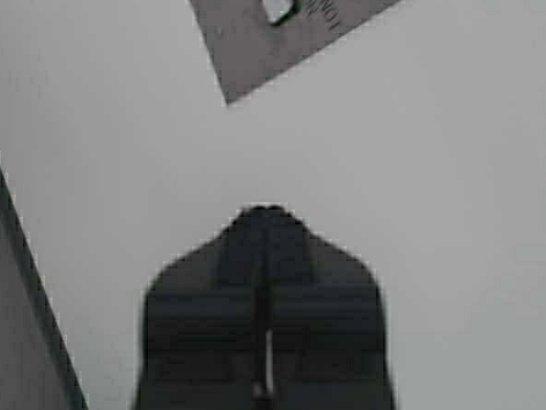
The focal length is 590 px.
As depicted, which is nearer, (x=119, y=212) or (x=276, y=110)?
(x=276, y=110)

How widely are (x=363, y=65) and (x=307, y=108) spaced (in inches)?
2.01

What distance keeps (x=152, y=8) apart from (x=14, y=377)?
30.61 inches

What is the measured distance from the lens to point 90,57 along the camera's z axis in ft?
1.84

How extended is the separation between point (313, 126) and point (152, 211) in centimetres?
20.5

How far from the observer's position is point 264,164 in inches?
17.56

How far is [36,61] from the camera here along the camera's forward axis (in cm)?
65.0

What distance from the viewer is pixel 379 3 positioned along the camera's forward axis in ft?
1.19

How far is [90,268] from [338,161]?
390 millimetres

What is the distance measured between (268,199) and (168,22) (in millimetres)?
160

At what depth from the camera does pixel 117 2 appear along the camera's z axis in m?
0.50

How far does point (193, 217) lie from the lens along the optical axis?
0.51 meters

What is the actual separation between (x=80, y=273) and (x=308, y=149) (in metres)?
0.41

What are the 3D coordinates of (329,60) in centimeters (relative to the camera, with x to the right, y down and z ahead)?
(3.7, -9.6, 39.1)

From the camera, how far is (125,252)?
0.62 m

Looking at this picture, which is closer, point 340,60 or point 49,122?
point 340,60

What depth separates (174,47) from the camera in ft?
1.54

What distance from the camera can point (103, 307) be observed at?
69.9 centimetres

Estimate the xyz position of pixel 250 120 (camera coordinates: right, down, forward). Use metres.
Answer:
(-0.017, -0.062, 0.440)

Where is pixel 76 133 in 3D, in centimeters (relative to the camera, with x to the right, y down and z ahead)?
(-20.5, -7.5, 62.6)

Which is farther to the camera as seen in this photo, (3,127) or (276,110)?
(3,127)
